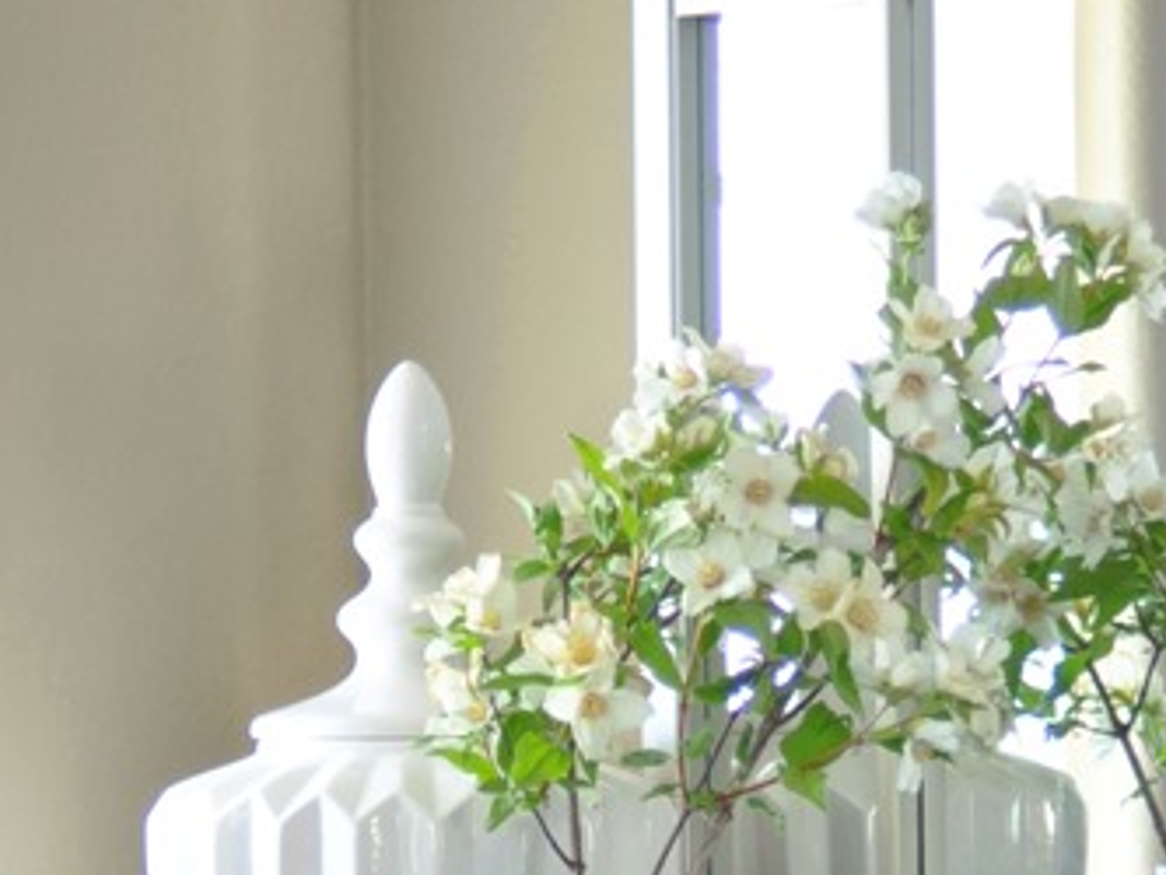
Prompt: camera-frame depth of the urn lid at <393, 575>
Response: The camera is 2.53 m from the urn lid at <393, 575>.

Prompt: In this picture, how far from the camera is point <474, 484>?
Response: The depth is 2.76 m.

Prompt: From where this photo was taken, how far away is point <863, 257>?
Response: That's 2.57 m.

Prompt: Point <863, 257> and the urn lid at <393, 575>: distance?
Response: About 0.24 m apart.

